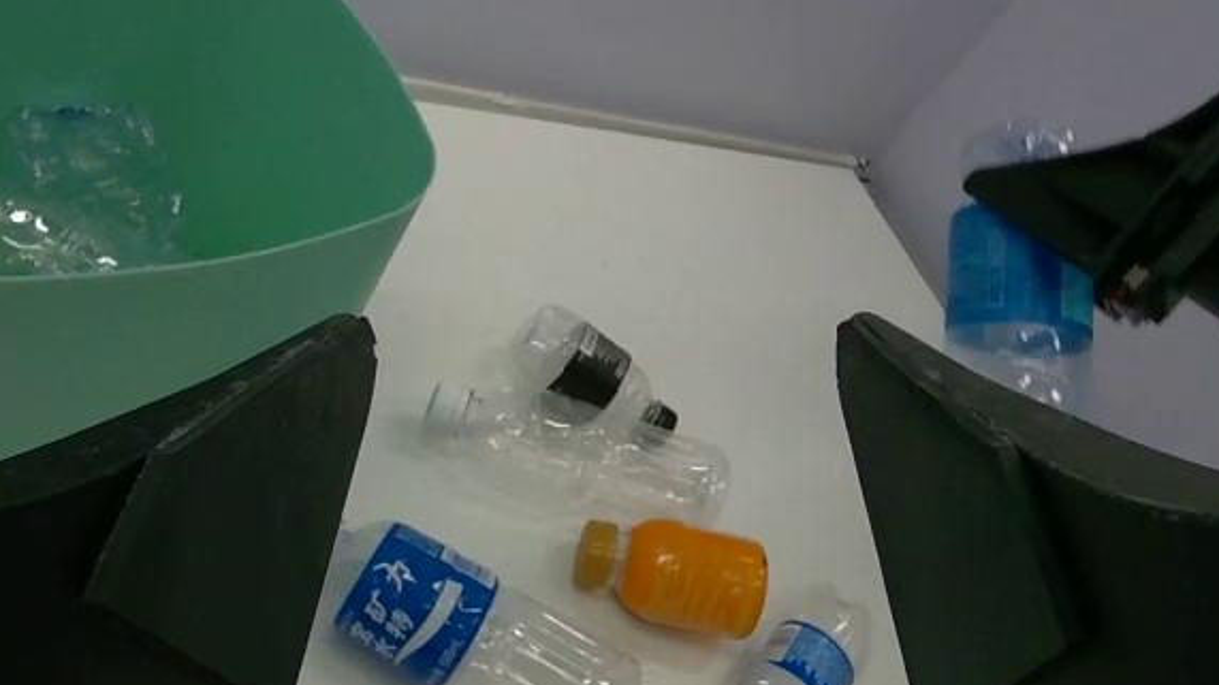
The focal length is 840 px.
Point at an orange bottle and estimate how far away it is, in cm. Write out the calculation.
Position in the image: (690, 579)
Edge pixels: (577, 550), (766, 597)
Span in the image = √((766 - 577)² + (597 - 550)²) = 195 px
Real span ≈ 12.1 cm
Depth = focal length × real span / span in the image = 840 × 12.1 / 195 = 52.1 cm
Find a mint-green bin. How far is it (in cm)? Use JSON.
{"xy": [184, 18], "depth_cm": 41.8}
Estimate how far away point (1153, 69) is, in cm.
85.2
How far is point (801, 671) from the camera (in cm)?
50.2
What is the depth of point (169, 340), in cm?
30.4
